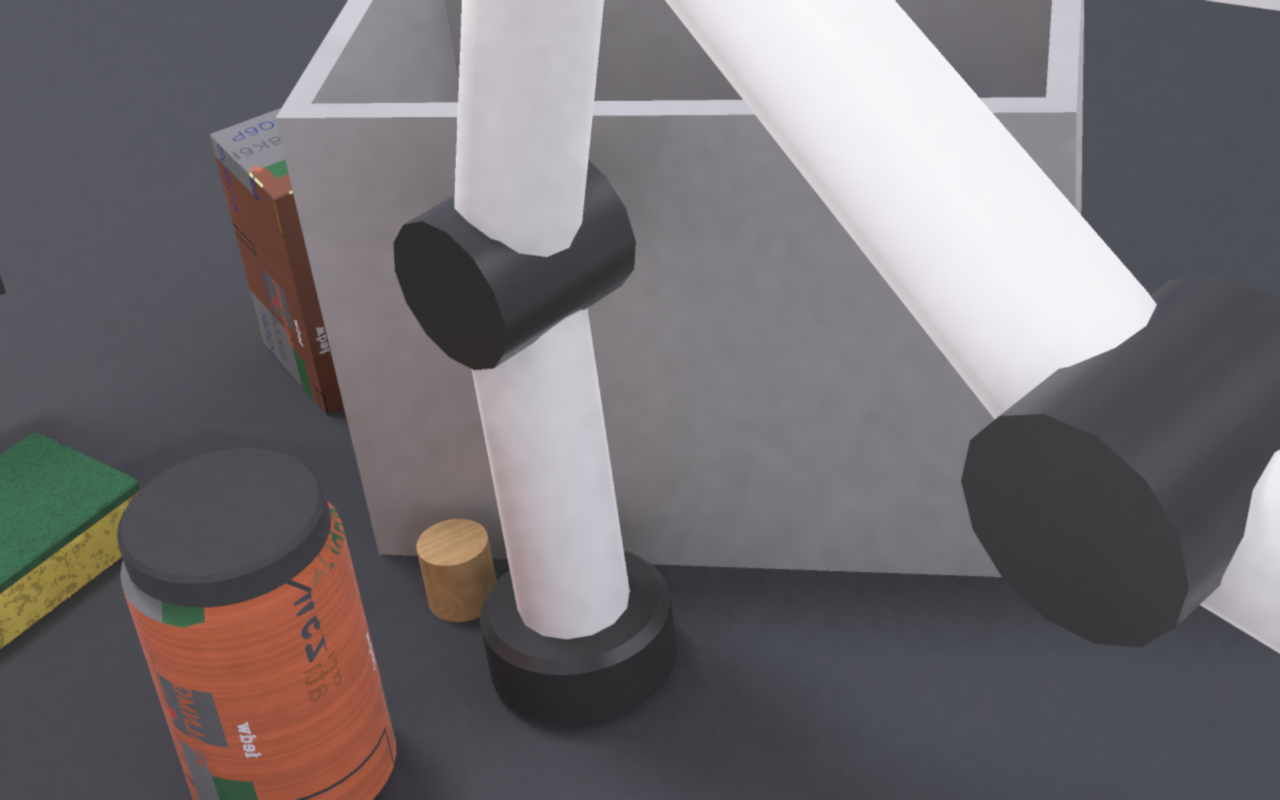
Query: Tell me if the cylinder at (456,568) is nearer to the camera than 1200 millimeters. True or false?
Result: True.
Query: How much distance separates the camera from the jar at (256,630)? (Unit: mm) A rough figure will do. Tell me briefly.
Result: The camera is 757 millimeters from the jar at (256,630).
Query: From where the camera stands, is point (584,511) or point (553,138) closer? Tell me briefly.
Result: Point (553,138) is in front.
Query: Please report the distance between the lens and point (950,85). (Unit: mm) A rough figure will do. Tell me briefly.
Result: Its depth is about 514 millimeters.
